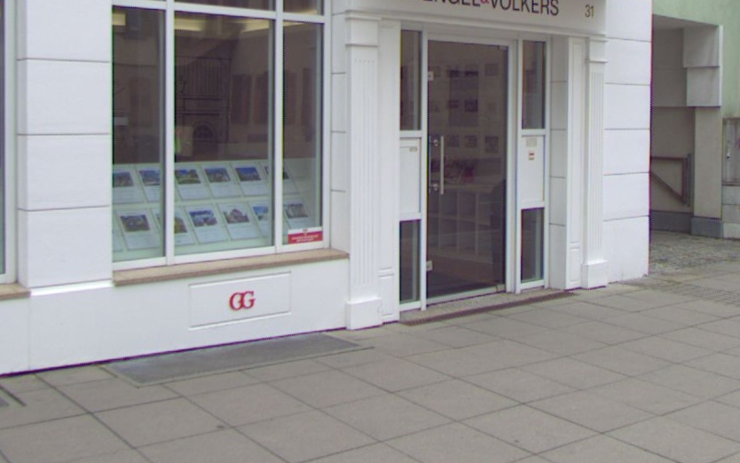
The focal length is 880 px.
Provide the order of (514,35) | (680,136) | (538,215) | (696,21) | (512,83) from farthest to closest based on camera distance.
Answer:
(680,136) → (696,21) → (512,83) → (538,215) → (514,35)

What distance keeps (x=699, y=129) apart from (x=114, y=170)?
8.57m

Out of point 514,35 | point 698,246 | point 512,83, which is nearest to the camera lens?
point 514,35

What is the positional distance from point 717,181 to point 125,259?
28.7ft

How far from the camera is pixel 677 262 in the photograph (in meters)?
9.47

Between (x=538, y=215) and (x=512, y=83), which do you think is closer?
(x=538, y=215)

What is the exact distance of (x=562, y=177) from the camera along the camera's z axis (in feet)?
26.1

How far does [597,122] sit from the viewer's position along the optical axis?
8012 mm

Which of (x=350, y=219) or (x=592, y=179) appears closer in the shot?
(x=350, y=219)

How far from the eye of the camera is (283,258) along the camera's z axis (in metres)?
5.96

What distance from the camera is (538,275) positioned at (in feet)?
27.1

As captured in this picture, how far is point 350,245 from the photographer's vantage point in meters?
6.37

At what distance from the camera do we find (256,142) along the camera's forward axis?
10.6 meters

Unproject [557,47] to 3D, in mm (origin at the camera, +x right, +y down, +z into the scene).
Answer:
(1685, -1590, 7858)

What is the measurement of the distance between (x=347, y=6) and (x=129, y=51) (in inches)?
141

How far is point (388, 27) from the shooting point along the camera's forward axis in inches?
251

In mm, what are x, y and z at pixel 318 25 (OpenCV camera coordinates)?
(-380, -1458, 6355)

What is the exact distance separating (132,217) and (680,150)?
887cm

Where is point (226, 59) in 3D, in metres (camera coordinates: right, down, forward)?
(-2.10, -2.43, 12.70)

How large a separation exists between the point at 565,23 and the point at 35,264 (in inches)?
191

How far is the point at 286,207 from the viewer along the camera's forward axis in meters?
6.52

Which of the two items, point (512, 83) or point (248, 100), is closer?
point (512, 83)

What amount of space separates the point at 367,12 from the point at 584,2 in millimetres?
2507
